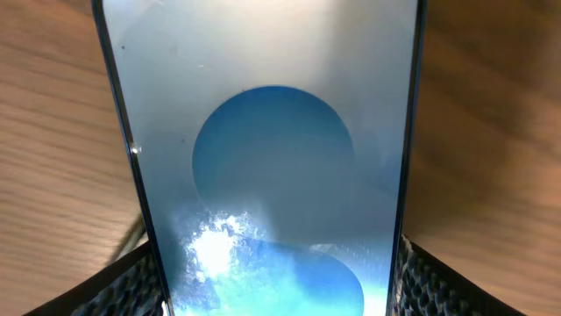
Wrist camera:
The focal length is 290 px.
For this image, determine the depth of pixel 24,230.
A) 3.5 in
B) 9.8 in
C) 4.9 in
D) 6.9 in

A) 3.5 in

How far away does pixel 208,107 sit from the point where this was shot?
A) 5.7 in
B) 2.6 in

B) 2.6 in

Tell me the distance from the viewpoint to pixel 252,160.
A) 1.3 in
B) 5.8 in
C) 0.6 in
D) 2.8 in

D) 2.8 in

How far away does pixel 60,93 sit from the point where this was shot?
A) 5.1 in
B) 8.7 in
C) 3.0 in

C) 3.0 in

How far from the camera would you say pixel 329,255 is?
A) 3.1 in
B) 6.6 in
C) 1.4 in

A) 3.1 in

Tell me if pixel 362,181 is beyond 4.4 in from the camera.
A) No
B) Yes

A) No

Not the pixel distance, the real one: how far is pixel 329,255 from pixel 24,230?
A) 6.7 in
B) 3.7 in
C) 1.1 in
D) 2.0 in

B) 3.7 in

